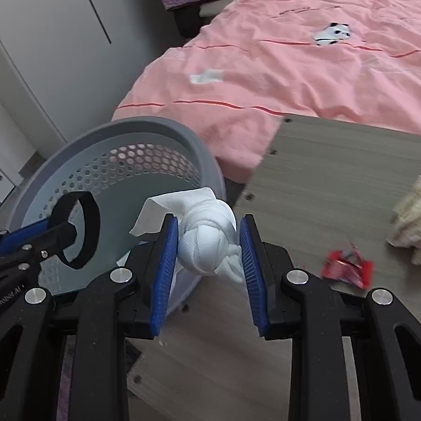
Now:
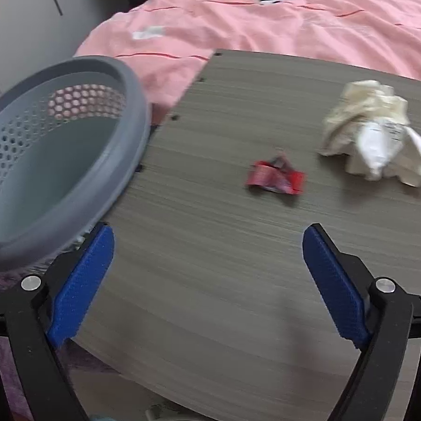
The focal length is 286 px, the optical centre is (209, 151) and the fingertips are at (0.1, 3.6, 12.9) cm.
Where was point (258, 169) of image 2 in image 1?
[333, 262]
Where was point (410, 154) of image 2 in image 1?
out of view
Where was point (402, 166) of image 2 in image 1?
out of view
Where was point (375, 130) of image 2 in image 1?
out of view
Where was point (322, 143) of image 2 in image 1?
[392, 234]
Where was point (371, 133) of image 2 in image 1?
out of view
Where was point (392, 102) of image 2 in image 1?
out of view
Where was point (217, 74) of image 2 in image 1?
[288, 146]
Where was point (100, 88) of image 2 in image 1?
[167, 150]
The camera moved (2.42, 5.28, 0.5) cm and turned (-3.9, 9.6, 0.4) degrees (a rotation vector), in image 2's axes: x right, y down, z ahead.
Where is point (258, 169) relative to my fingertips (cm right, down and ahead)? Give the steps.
In image 1: (333, 262)
Lens distortion: too large to triangulate
Depth ≈ 18.6 cm
Right of the camera = (x − centre x) × depth / focal length = (258 − 209) × 18.6 / 286 = 3.2 cm
Down from the camera = (y − centre y) × depth / focal length = (169 − 151) × 18.6 / 286 = 1.2 cm
Offset = (right, down, depth) − fingertips = (3.2, 1.2, 18.6) − (0.1, 3.6, 12.9) = (3.1, -2.4, 5.7) cm
Between the fingers? no
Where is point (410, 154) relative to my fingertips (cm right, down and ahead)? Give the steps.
In image 1: out of view, so can't triangulate
Depth ≈ 15.3 cm
Right of the camera ≈ 13.1 cm
Down from the camera ≈ 0.2 cm
Offset = (right, down, depth) − fingertips = (13.1, 0.2, 15.3) − (0.1, 3.6, 12.9) = (13.0, -3.4, 2.4) cm
Between the fingers? no
